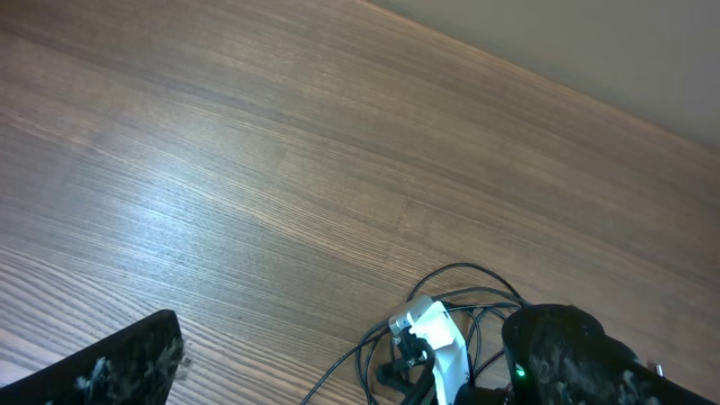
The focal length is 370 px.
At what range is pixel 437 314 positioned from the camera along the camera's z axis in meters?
0.294

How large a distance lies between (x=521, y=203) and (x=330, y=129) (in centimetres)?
27.5

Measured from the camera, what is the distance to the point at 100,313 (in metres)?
0.368

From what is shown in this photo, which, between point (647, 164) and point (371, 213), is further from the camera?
point (647, 164)

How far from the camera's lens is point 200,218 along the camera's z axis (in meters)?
0.415

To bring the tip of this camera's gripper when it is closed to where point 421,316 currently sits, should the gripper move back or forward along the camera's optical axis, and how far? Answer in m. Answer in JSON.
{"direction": "forward", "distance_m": 0.192}

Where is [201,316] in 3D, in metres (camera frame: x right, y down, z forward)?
(-0.168, 0.119, 0.383)

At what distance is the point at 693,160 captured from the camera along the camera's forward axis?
0.570 m

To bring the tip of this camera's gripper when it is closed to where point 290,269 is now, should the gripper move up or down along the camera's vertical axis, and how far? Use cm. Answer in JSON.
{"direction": "down", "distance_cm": 4.1}

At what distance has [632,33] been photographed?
482mm

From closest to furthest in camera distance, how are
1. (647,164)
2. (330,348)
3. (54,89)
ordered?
(330,348) → (54,89) → (647,164)

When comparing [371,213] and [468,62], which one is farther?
[468,62]

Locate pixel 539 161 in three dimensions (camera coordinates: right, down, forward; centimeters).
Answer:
(25.5, -6.0, 52.0)

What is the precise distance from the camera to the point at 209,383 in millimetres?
364

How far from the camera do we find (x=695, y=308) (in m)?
0.486

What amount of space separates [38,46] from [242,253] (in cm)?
37.0

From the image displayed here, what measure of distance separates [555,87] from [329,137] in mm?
373

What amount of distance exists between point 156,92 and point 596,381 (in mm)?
521

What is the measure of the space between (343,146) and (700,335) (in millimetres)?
529

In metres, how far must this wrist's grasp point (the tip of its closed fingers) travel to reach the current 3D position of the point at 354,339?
0.327

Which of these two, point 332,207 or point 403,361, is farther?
point 332,207

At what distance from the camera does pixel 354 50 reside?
529 millimetres

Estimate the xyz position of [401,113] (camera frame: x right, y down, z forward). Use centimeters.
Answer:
(5.6, -12.5, 50.7)

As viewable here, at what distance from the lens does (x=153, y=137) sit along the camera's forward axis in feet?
1.431

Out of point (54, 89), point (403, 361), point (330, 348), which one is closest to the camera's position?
point (403, 361)

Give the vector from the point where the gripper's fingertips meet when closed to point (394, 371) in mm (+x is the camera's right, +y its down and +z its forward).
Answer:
(37, 146, 292)

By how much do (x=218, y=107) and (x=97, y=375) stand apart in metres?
0.447
